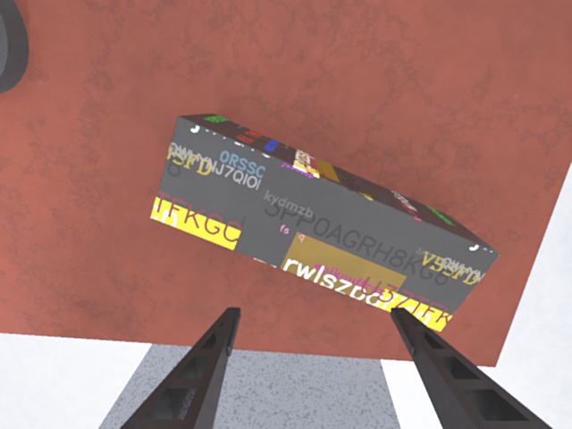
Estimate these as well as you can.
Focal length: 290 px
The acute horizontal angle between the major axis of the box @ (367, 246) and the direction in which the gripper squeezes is 23 degrees.
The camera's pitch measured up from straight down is 21 degrees.
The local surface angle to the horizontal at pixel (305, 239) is 0 degrees.
